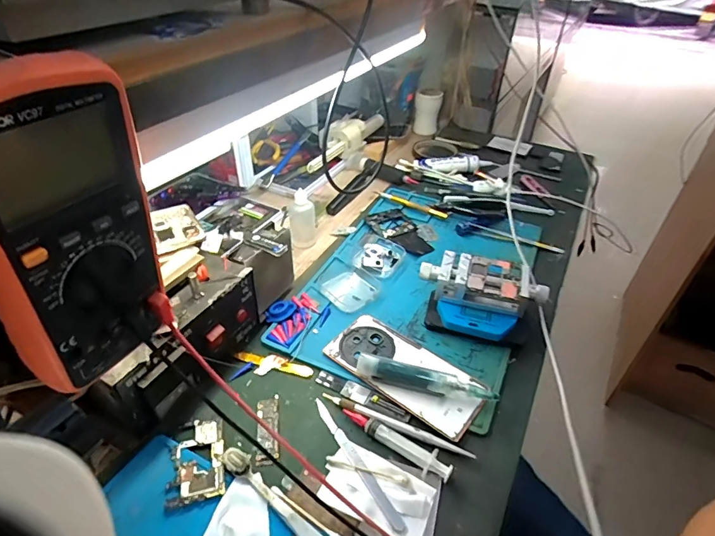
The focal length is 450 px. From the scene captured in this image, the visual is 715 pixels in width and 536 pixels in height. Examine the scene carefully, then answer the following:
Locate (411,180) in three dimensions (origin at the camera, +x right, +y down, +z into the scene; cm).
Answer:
(9.4, -15.1, 76.7)

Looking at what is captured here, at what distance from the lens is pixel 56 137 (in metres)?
0.200

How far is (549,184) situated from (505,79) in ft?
2.849

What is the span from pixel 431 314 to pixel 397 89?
568 millimetres

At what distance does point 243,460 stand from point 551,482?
1059mm

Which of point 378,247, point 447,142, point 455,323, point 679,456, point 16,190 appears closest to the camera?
point 16,190

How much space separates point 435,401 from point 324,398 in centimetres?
10.7

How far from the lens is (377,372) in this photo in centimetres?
43.5

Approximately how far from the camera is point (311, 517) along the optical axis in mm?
343

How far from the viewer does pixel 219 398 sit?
42.9 cm

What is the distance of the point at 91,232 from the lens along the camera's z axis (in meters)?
0.234

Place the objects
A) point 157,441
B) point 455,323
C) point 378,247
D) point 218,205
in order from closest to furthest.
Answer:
point 157,441 → point 455,323 → point 378,247 → point 218,205

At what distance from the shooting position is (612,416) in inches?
51.74

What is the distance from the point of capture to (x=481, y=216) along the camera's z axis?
0.665 m

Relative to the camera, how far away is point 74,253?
0.231 m

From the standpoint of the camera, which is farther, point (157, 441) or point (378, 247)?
point (378, 247)

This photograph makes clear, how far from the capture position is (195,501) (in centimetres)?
35.1

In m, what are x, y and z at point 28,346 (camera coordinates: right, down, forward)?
(-0.180, 0.043, 0.245)

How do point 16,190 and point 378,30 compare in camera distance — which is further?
point 378,30

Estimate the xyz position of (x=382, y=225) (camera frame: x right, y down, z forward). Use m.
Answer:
(0.038, -0.063, 0.657)

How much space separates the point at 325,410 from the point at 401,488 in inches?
3.88

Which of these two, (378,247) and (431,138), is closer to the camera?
(378,247)

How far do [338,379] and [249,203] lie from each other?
0.357 meters
